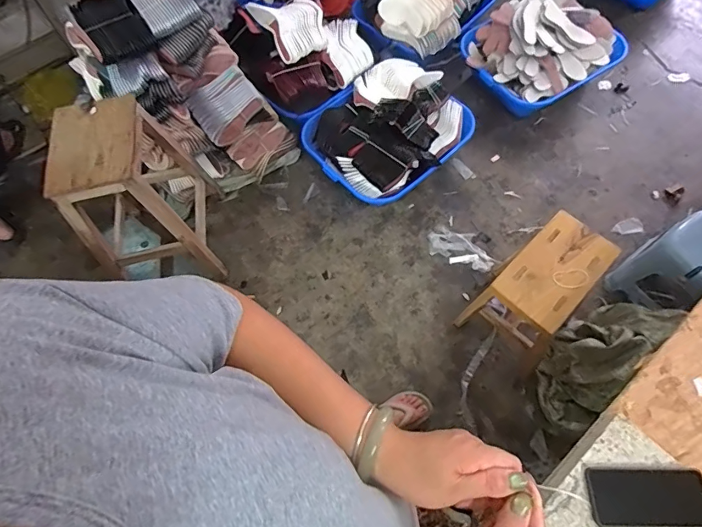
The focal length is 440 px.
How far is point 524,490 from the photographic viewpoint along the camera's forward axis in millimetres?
361

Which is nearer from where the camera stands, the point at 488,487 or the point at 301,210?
the point at 488,487

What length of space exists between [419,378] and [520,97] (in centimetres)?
122.2

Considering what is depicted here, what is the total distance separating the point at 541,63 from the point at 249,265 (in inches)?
57.12

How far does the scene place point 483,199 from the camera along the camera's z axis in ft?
5.76

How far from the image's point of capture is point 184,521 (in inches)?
7.75

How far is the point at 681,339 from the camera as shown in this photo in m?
0.79

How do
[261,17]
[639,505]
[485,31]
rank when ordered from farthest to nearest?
[485,31], [261,17], [639,505]

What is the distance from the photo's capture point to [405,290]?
160.4 centimetres

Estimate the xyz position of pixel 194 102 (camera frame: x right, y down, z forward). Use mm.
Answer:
(-573, -589, 1589)

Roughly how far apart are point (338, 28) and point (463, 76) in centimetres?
62.0

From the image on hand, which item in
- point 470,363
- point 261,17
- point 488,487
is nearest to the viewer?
point 488,487

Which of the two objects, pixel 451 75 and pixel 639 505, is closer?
pixel 639 505

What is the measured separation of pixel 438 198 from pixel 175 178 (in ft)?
3.39

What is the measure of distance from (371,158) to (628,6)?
163.9 centimetres

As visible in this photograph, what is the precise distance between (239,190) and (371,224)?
593mm

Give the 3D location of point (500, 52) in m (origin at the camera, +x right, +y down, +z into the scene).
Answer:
(0.647, -0.914, 1.888)

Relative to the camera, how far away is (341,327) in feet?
5.13

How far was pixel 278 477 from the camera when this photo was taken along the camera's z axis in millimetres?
236

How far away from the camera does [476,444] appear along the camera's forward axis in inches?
14.96

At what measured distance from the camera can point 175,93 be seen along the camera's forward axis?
154.9 cm

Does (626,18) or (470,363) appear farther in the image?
(626,18)

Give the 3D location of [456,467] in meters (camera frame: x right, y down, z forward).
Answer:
(0.089, 0.172, 0.368)
